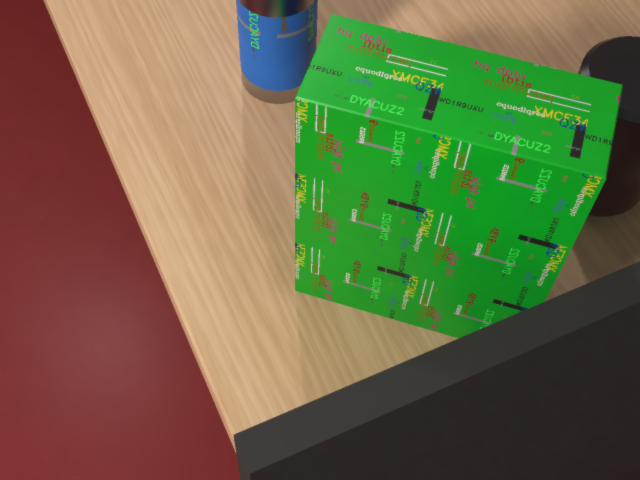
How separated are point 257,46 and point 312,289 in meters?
0.181

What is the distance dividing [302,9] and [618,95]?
250 mm

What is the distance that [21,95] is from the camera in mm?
1567

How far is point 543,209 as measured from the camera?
1.478 ft

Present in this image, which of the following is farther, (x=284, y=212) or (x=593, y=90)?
(x=284, y=212)

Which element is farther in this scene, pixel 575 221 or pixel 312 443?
pixel 575 221

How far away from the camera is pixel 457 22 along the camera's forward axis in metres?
0.741

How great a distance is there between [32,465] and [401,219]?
2.968ft

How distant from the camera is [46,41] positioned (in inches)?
64.38

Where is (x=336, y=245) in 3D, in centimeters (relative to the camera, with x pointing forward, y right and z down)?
(54.0, 1.0, 0.3)

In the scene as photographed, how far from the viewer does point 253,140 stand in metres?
0.671

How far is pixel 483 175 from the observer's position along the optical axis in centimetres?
44.3

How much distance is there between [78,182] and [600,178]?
117.9 cm

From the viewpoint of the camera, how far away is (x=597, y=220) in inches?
25.23

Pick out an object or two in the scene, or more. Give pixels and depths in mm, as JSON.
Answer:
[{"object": "box", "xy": [441, 176], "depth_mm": 454}]

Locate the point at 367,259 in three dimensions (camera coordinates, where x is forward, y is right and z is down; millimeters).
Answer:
(542, 28, 12)

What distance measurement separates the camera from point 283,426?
42.0cm
